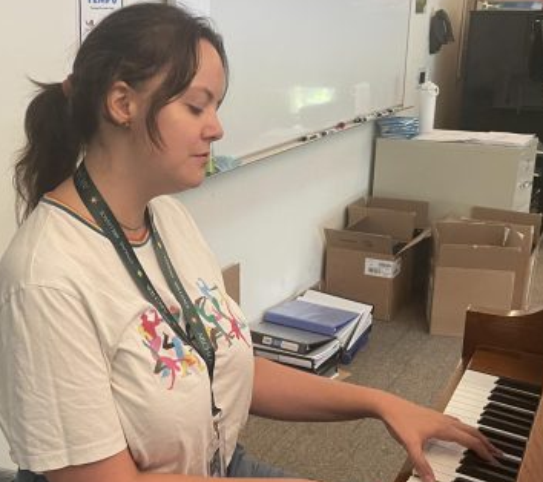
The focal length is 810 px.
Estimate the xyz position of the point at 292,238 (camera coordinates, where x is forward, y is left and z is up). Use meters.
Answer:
(3.26, -0.08, 0.01)

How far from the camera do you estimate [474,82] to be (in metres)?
4.92

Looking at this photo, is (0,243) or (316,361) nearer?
(0,243)

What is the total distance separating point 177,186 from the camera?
1067 mm

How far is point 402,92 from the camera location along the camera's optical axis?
4.22 meters

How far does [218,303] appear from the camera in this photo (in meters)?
1.20

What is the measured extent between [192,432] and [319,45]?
231cm

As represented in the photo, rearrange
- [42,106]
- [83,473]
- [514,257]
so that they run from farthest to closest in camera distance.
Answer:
[514,257] → [42,106] → [83,473]

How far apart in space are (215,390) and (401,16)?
3.23m

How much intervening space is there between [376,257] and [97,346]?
2589mm

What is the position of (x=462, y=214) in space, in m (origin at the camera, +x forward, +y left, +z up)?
(3.87, -0.89, 0.13)

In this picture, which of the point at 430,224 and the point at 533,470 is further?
the point at 430,224

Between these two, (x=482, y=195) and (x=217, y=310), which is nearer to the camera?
(x=217, y=310)

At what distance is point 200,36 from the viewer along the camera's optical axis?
106 cm

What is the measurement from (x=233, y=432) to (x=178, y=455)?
161 millimetres

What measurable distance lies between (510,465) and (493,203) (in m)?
2.76

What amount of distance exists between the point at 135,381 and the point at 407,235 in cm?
286

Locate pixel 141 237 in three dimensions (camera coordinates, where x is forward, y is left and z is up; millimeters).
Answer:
(1105, 178, 5)

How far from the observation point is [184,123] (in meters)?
1.04

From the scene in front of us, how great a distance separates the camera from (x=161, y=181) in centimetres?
106

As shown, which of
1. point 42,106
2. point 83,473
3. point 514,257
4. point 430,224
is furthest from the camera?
point 430,224

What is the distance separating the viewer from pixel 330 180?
358cm

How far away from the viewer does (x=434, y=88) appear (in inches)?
169
